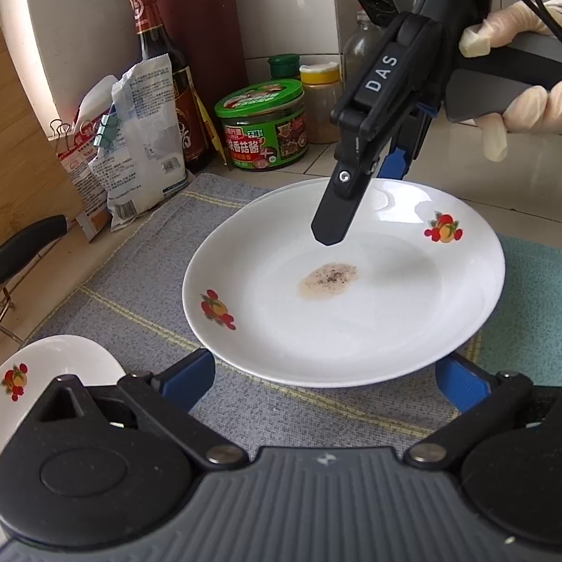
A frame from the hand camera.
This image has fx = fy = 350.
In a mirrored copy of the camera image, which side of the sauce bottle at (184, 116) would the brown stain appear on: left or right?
left
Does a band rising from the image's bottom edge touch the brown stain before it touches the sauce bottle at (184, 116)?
yes
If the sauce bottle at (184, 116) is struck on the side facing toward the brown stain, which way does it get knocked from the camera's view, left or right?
left
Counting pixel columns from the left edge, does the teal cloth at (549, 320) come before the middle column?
no
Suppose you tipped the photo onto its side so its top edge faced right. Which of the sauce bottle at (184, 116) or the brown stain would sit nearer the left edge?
the brown stain
